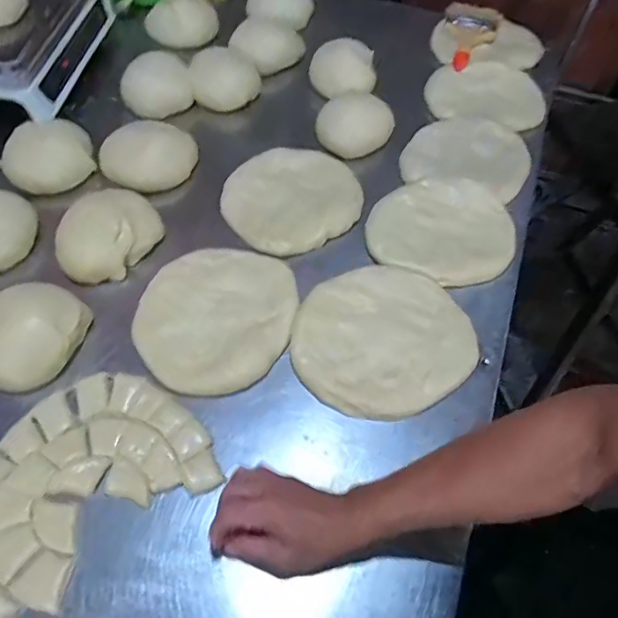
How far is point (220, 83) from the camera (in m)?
0.838
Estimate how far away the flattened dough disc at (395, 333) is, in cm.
60.9
